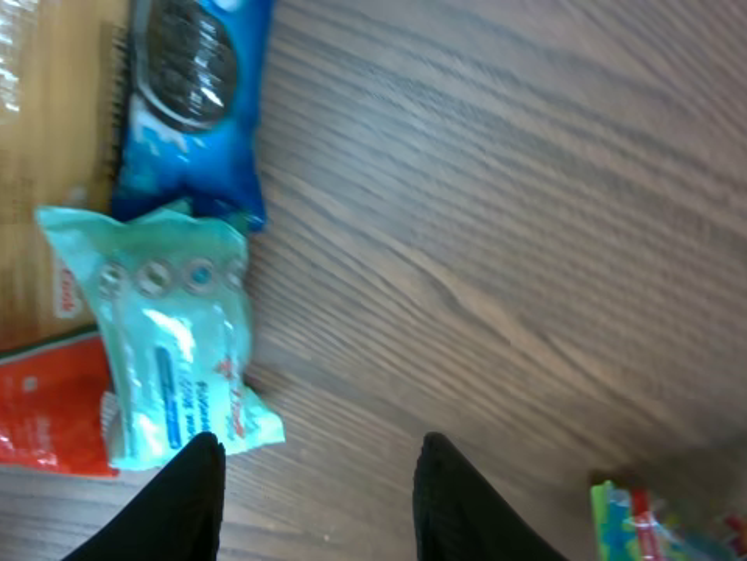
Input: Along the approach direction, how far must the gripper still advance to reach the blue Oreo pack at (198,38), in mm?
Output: 116mm
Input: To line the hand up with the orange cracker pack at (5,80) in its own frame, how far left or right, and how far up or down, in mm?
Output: 94mm left; 60mm up
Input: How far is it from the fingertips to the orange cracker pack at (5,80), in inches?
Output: 5.8in
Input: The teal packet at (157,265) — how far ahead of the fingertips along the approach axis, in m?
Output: 0.092m
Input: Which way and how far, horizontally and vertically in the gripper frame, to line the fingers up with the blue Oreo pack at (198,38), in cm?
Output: 3.8cm left; 7.1cm up
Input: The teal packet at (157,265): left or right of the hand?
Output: left
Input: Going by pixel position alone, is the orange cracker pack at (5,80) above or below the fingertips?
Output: above
